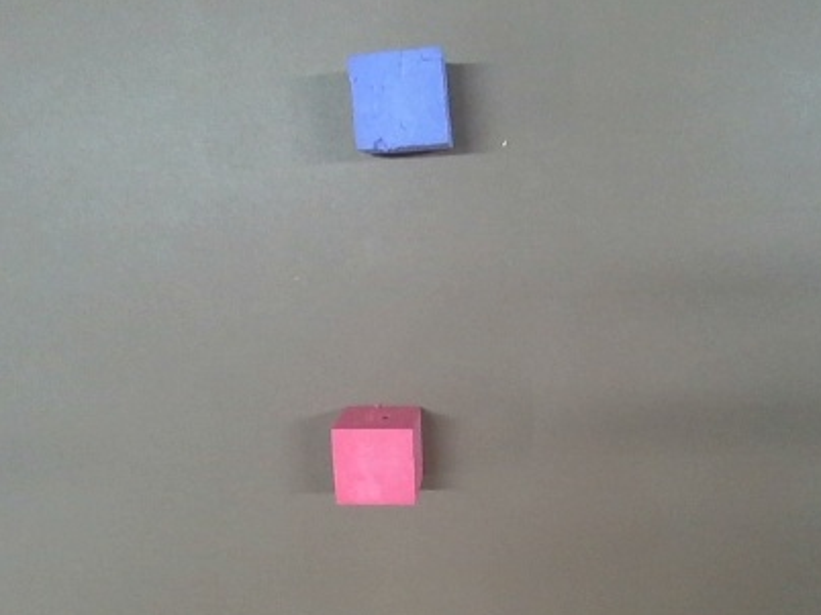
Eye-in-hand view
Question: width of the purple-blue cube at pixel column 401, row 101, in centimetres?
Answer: 6.5 cm

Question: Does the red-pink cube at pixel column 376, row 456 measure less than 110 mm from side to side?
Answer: yes

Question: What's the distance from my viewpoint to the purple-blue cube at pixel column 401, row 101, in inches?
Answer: 20.1 in

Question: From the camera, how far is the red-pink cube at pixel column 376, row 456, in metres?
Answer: 0.579 m

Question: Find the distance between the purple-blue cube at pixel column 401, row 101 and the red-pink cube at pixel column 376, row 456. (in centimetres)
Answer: 24.4 cm

